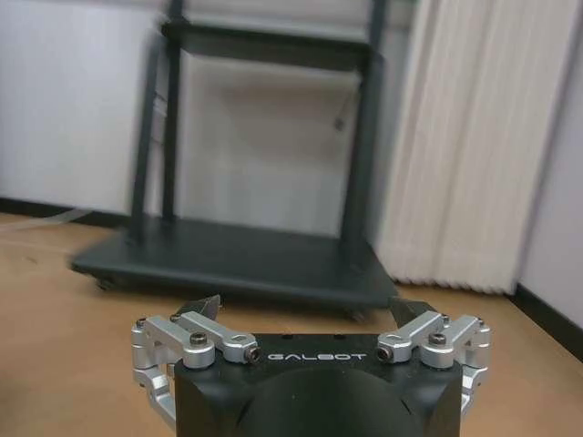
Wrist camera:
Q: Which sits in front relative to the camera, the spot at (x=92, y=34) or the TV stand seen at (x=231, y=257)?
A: The TV stand seen at (x=231, y=257) is in front.
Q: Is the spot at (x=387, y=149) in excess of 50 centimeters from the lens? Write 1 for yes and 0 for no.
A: 1
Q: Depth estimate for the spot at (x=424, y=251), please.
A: Its depth is about 96.3 centimeters.
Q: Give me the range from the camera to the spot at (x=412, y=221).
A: It's 95.1 centimeters away.
